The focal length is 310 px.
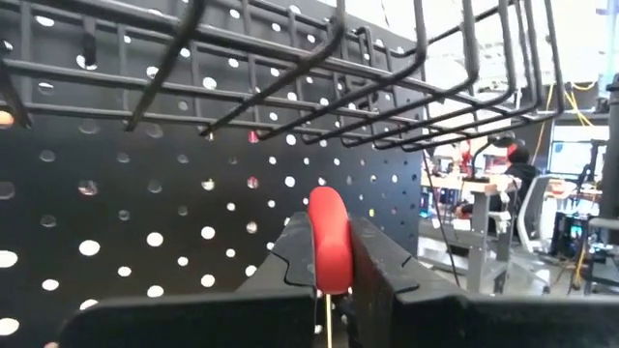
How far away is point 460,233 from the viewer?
183.0 centimetres

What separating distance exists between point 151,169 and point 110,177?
17 mm

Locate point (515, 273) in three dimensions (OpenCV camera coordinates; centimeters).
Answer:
(176.9, 83.7, 270.5)

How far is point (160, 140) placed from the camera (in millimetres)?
147

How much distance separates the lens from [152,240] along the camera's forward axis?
5.80 inches

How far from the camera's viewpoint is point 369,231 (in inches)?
3.52

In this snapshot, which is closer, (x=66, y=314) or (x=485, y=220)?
(x=66, y=314)

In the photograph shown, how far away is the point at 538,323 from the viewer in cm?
3.6

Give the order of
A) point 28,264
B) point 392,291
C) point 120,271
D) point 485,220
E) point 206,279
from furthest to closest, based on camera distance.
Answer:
1. point 485,220
2. point 206,279
3. point 120,271
4. point 28,264
5. point 392,291

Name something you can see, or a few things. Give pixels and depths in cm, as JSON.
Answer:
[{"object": "red screwdriver", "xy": [329, 240], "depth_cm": 8.5}]

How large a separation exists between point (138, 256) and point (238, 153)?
0.070 meters

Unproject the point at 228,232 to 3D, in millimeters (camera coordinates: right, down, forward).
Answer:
(-46, 30, 172)

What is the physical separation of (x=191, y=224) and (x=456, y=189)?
1.967 meters

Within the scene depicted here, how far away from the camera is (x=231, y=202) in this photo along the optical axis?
172 mm

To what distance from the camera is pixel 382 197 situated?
0.827ft

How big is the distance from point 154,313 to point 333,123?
191 mm

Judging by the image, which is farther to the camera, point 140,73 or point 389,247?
point 140,73

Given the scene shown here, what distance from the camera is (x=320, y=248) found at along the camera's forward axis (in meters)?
0.077
